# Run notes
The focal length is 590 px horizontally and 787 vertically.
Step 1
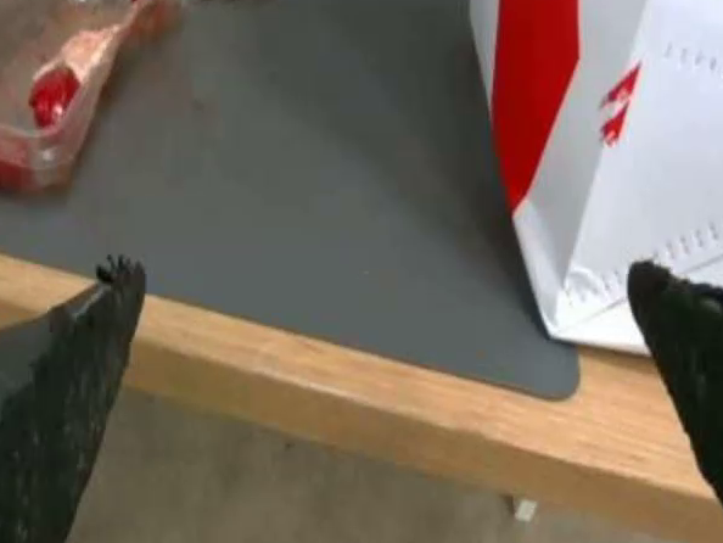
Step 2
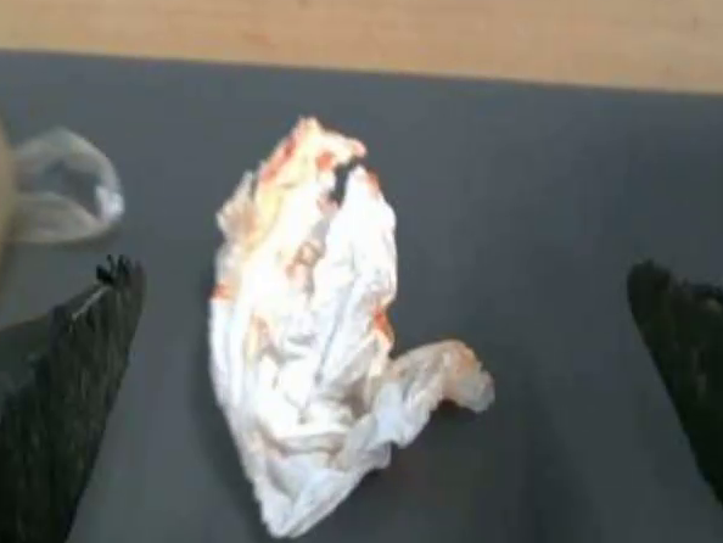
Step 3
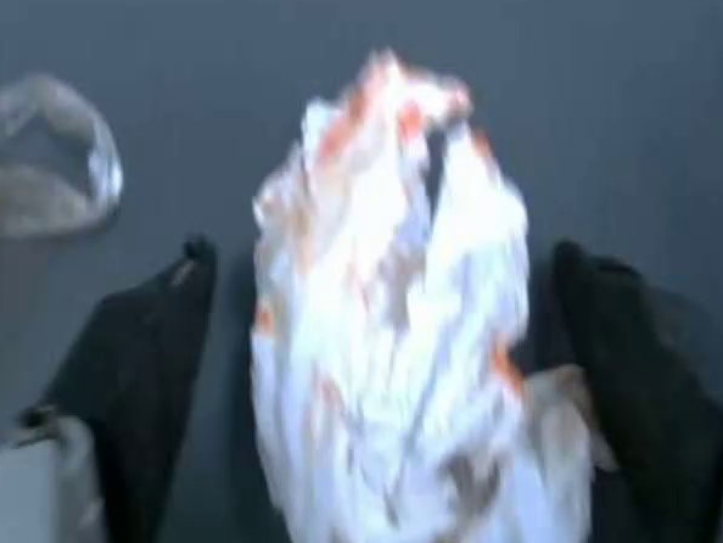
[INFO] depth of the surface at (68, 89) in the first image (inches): 10.8
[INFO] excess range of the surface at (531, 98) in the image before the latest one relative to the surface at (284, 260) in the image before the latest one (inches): 3.9
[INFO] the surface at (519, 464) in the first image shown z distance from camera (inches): 9.1
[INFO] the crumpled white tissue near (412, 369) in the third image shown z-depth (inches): 3.3
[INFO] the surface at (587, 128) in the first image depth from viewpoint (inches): 9.0
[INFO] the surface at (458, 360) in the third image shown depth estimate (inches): 3.3
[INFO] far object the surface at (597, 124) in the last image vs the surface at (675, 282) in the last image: surface at (597, 124) in the last image
